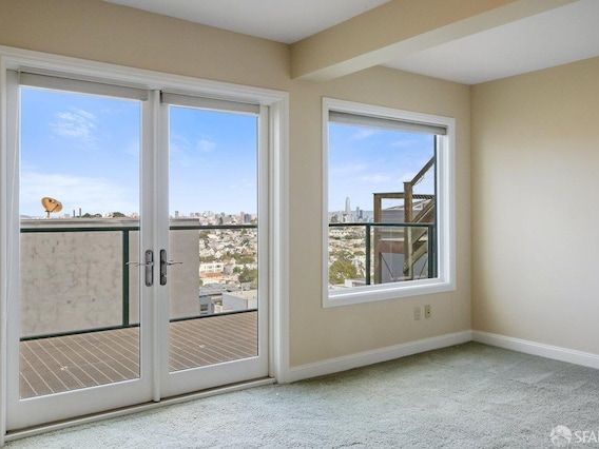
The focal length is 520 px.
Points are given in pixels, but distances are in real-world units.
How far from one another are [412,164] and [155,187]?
103 inches

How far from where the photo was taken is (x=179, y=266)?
3.65m

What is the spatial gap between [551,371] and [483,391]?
867 millimetres

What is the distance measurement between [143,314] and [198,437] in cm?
94

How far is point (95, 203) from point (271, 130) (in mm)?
1422

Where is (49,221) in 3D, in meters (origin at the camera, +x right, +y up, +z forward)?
(-1.55, 0.02, 3.18)

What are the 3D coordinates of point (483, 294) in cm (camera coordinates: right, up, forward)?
(185, -71, 518)

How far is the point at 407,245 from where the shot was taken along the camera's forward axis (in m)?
5.02

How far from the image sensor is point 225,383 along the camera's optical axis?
3.80 meters

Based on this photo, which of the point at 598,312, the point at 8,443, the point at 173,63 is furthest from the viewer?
the point at 598,312

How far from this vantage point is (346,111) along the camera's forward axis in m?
4.36

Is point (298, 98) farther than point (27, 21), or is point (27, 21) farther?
point (298, 98)

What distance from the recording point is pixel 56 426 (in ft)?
10.1

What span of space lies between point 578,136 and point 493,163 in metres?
0.84

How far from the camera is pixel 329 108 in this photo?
167 inches

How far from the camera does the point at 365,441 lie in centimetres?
291

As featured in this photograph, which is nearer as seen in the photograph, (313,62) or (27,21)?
(27,21)

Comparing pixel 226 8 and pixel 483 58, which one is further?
pixel 483 58

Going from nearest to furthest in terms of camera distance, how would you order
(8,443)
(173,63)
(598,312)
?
(8,443) → (173,63) → (598,312)

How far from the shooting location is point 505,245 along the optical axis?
197 inches

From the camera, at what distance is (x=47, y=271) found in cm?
318

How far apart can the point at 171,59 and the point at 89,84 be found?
0.56 metres

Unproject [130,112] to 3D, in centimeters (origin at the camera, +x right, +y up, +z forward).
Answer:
(-113, 75, 344)
